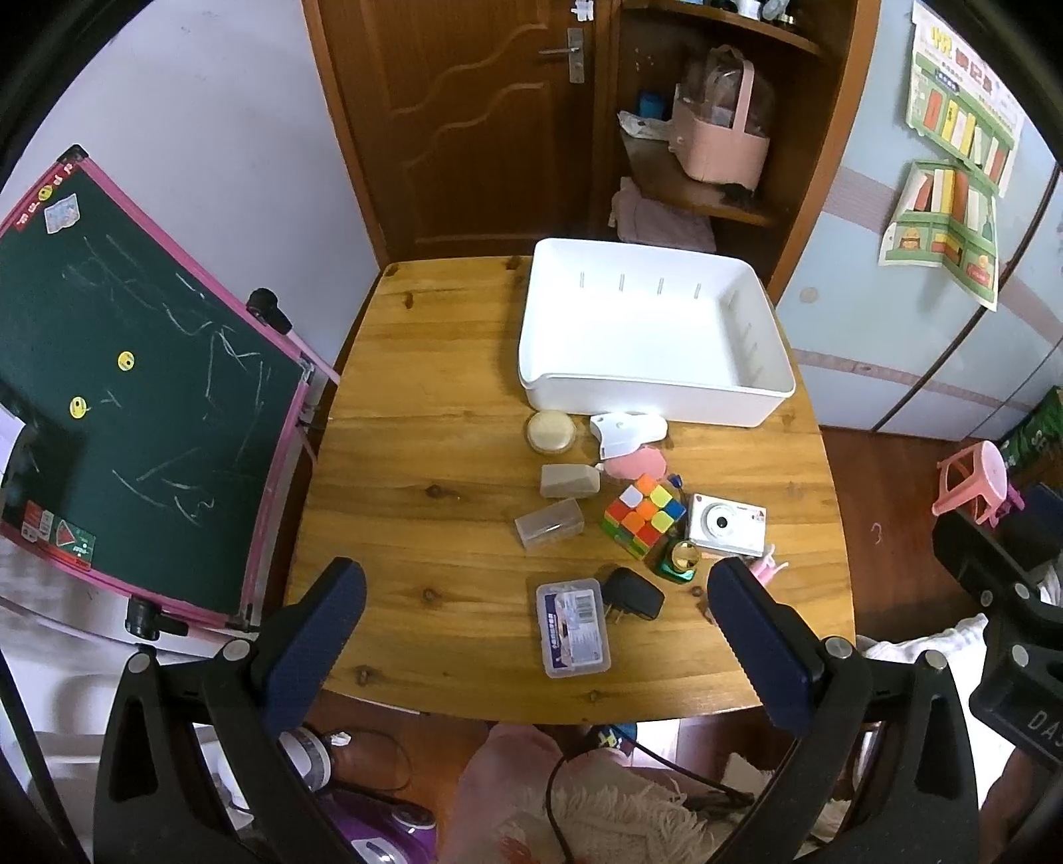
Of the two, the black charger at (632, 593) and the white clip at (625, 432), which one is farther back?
the white clip
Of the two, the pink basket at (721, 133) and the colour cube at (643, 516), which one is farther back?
the pink basket
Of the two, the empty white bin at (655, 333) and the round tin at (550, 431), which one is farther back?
the empty white bin
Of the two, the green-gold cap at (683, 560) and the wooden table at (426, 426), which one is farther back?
the wooden table
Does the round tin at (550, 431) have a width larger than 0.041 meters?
yep
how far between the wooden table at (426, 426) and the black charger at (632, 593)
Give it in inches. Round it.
12 inches
